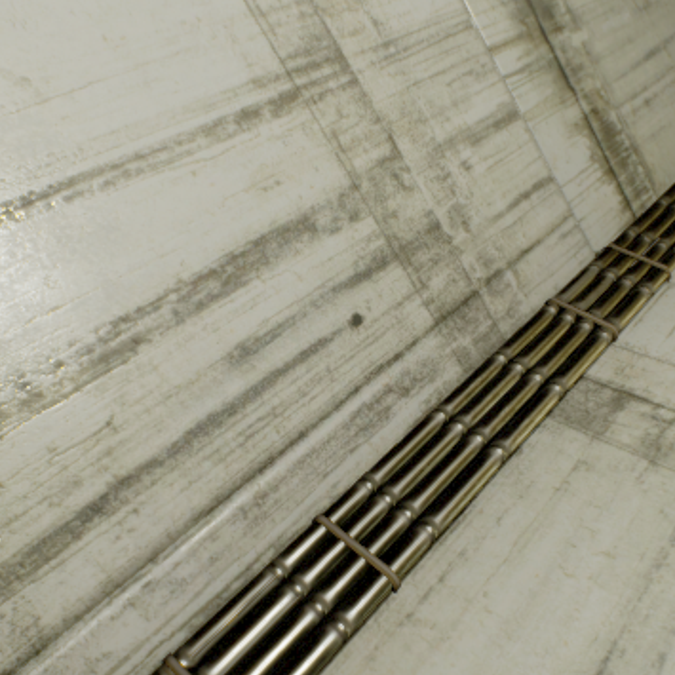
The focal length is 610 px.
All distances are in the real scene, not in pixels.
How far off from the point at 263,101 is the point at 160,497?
1361mm

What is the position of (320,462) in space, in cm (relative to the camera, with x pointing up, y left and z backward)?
(-42, 5, -199)

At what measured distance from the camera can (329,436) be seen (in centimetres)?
203

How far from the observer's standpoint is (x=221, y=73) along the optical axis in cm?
213

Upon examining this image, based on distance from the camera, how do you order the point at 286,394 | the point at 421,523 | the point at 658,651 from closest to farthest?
the point at 658,651 < the point at 421,523 < the point at 286,394

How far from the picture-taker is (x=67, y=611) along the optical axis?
1.55 m

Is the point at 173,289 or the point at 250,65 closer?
the point at 173,289

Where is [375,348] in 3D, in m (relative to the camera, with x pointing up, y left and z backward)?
(-0.05, -0.14, -2.20)

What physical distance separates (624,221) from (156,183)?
240 centimetres

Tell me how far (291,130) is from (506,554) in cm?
160

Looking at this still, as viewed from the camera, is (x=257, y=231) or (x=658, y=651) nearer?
(x=658, y=651)

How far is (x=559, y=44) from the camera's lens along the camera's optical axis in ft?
10.4

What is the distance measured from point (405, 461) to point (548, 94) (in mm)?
2065

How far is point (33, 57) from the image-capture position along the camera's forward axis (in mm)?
1835

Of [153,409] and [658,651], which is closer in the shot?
[658,651]

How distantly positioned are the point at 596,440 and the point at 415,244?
998mm

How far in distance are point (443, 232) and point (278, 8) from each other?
3.29 ft

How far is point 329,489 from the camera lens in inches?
78.1

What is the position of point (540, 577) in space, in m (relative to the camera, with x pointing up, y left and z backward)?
(-0.70, -0.59, -1.68)

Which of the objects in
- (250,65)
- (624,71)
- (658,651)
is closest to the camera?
(658,651)

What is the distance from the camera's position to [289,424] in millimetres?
1967

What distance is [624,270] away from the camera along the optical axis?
2802mm

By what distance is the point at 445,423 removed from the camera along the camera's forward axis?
84.9 inches
